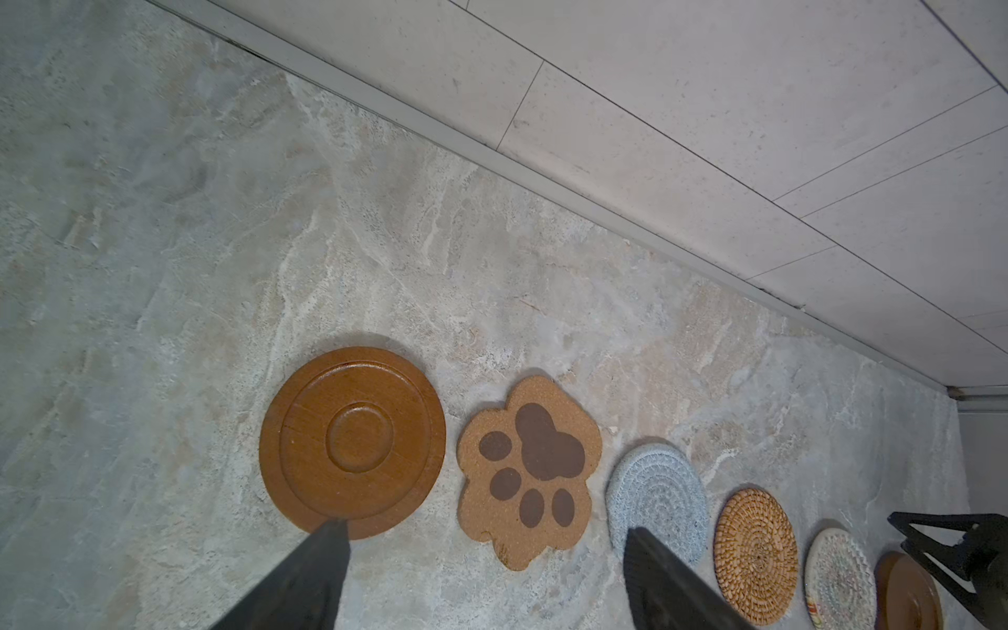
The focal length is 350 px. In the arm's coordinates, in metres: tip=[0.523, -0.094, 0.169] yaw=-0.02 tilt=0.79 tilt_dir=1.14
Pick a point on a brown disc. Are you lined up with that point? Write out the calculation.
Brown disc: at (352, 440)
Spot straight below the gripper: (406, 466)
Offset right in the image ≈ -0.034 m
Offset up in the image ≈ 0.016 m
Image right, in the arm's axes = (cos(yaw), sin(yaw)) = (cos(-0.02), sin(-0.02)) = (1.000, -0.020)
Image up, in the arm's axes = (-sin(yaw), cos(yaw)) = (0.020, 1.000)
Move = offset right × image right + offset up × image up = -0.034 × (1.000, -0.020) + 0.016 × (0.020, 1.000) = (-0.034, 0.017) m
New position = tip + move = (0.523, -0.094) + (-0.034, 0.017) = (0.489, -0.077) m
Distance to move = √((-0.034)² + 0.017²) = 0.038 m
Lined up (within 0.02 m)? 0.038 ≥ 0.02, so no
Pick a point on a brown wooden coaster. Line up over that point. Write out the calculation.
Brown wooden coaster: at (529, 447)
Spot straight below the gripper: (406, 466)
Offset right in the image ≈ 0.091 m
Offset up in the image ≈ 0.009 m
Image right, in the arm's axes = (cos(yaw), sin(yaw)) = (cos(-0.02), sin(-0.02)) = (1.000, -0.020)
Image up, in the arm's axes = (-sin(yaw), cos(yaw)) = (0.020, 1.000)
Move = offset right × image right + offset up × image up = 0.091 × (1.000, -0.020) + 0.009 × (0.020, 1.000) = (0.091, 0.007) m
New position = tip + move = (0.523, -0.094) + (0.091, 0.007) = (0.614, -0.087) m
Distance to move = √(0.091² + 0.007²) = 0.091 m
Lined up before moving (within 0.02 m)? 0.091 ≥ 0.02, so no
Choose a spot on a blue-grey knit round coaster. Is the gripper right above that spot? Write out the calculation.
Blue-grey knit round coaster: at (656, 497)
Spot straight below the gripper: (406, 466)
Offset right in the image ≈ 0.210 m
Offset up in the image ≈ -0.032 m
Image right, in the arm's axes = (cos(yaw), sin(yaw)) = (cos(-0.02), sin(-0.02)) = (1.000, -0.020)
Image up, in the arm's axes = (-sin(yaw), cos(yaw)) = (0.020, 1.000)
Move = offset right × image right + offset up × image up = 0.210 × (1.000, -0.020) + (-0.032) × (0.020, 1.000) = (0.209, -0.036) m
New position = tip + move = (0.523, -0.094) + (0.209, -0.036) = (0.732, -0.130) m
Distance to move = √(0.209² + (-0.036)²) = 0.212 m
Lined up (within 0.02 m)? 0.212 ≥ 0.02, so no
